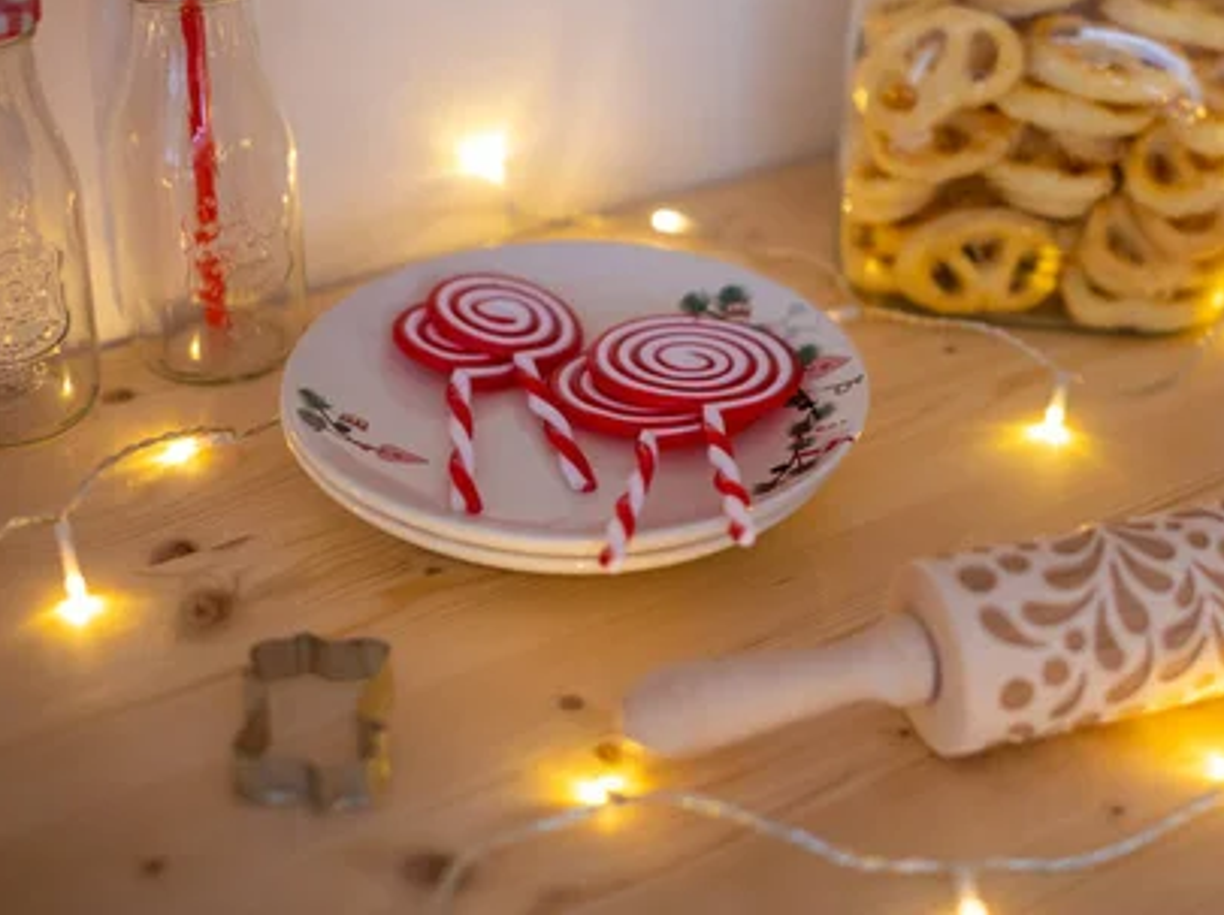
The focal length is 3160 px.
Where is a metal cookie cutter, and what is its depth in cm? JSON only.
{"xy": [300, 771], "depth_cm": 94.5}
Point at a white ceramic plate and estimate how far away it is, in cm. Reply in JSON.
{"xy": [518, 472], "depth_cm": 106.1}
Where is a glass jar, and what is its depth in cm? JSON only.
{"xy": [204, 167], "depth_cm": 110.8}
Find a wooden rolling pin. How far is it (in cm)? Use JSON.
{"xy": [1177, 605], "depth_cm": 98.3}
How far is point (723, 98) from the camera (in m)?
1.290
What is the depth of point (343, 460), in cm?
103.9
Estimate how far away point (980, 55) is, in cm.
115.6
